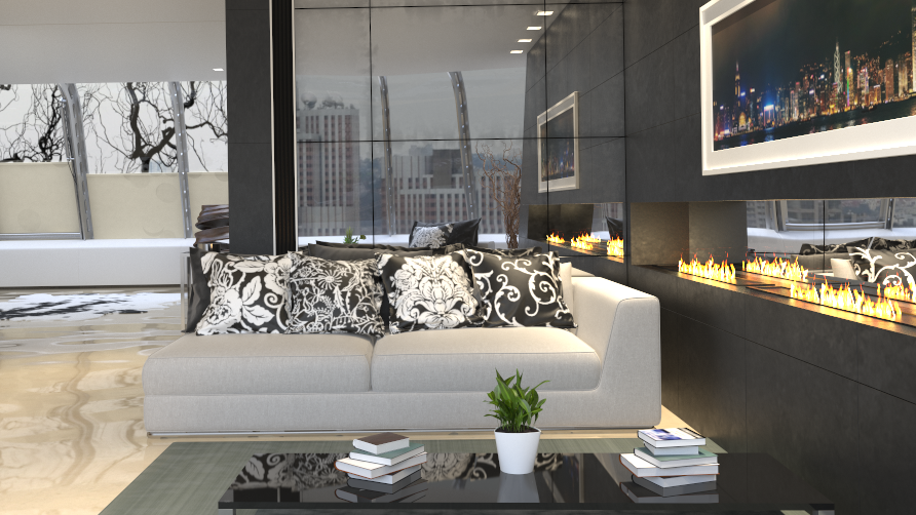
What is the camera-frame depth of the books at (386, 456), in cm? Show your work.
Opposite edges: (335, 466), (425, 450)
True span across the line of sight ≈ 32.8 cm
Span in the image = √((425 - 335)² + (466 - 450)²) = 91 px
Focal length ≈ 910 px
Distance from the camera = focal length × true span / span in the image = 910 × 32.8 / 91 = 328.0 cm
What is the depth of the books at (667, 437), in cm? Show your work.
Opposite edges: (640, 438), (704, 437)
True span across the line of sight ≈ 22.2 cm
Span in the image = √((704 - 640)² + (438 - 437)²) = 64 px
Distance from the camera = focal length × true span / span in the image = 910 × 22.2 / 64 = 315.7 cm
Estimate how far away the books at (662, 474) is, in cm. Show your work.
Opposite edges: (621, 463), (718, 466)
True span across the line of sight ≈ 34.1 cm
Span in the image = √((718 - 621)² + (466 - 463)²) = 97 px
Distance from the camera = focal length × true span / span in the image = 910 × 34.1 / 97 = 319.9 cm
